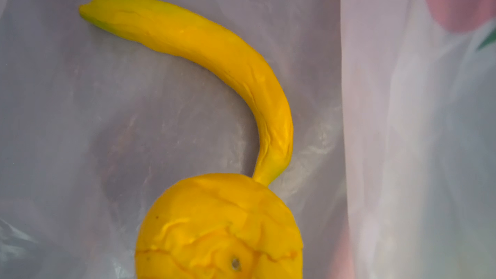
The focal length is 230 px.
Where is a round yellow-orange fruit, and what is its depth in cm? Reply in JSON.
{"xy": [218, 258], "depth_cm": 6.7}
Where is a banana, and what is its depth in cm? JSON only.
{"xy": [155, 23], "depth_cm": 16.5}
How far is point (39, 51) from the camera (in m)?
0.175
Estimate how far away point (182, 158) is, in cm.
18.6
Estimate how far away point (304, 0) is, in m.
0.198
